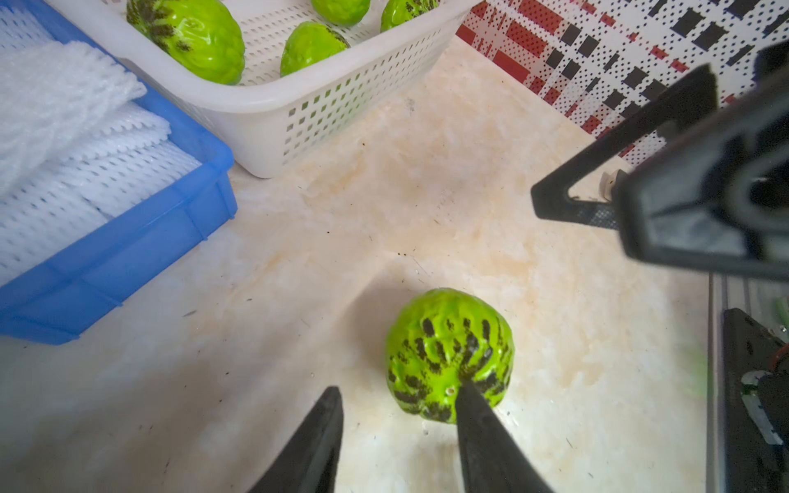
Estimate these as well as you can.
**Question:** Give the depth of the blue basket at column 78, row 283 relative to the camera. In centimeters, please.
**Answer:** 13.0 centimeters

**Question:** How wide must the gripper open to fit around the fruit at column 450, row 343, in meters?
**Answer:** 0.067 meters

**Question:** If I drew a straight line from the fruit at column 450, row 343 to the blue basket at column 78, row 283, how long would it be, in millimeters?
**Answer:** 180 millimeters

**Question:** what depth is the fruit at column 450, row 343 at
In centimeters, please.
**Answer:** 13.9 centimeters

